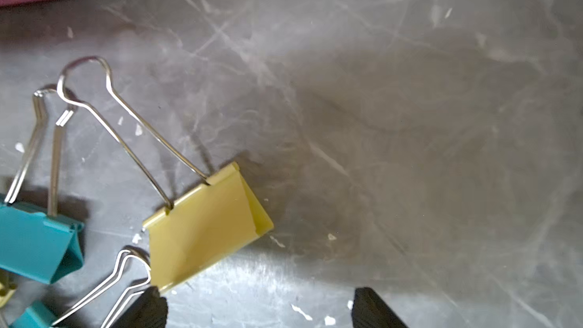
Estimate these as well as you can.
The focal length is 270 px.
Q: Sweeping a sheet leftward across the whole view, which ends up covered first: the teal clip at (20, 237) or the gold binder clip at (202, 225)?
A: The gold binder clip.
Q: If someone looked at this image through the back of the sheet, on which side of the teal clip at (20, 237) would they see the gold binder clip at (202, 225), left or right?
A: Left.
